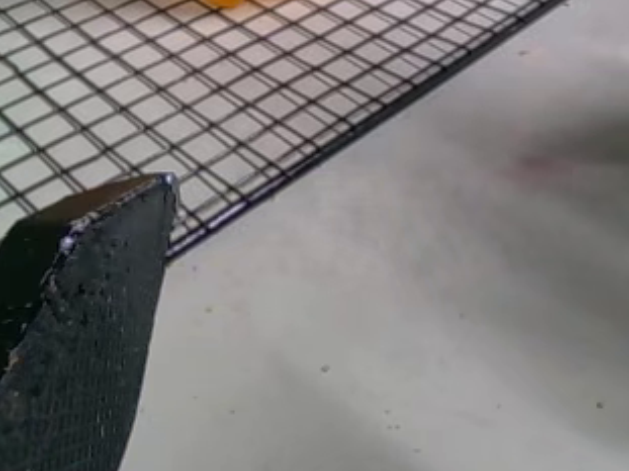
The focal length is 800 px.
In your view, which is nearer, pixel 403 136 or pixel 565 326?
pixel 565 326

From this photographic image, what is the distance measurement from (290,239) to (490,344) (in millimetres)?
52

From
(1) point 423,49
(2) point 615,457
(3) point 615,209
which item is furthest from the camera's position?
(1) point 423,49

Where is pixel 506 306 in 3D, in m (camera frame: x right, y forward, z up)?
(0.041, 0.169, -0.015)

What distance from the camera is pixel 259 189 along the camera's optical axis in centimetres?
19.7

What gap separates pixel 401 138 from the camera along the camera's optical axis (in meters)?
0.209

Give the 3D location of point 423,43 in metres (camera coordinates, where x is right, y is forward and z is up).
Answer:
(0.034, 0.240, 0.059)

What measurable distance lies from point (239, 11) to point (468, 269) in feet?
0.426

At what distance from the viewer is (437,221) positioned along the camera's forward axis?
187mm

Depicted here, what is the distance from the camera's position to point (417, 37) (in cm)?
24.3

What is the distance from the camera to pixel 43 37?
0.825ft

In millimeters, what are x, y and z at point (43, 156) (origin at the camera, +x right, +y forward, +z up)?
(-70, 211, 21)

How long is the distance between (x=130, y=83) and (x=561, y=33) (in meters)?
0.133

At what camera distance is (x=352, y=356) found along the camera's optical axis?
0.162 m

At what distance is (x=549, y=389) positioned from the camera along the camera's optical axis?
154 mm

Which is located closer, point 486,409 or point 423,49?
point 486,409

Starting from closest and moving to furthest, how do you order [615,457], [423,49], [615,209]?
1. [615,457]
2. [615,209]
3. [423,49]

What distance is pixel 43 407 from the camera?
7.0 centimetres

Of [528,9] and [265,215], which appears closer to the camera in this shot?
[265,215]

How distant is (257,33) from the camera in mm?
249

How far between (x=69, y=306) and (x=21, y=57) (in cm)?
19.1

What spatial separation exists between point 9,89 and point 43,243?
173mm

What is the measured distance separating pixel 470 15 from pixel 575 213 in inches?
3.66
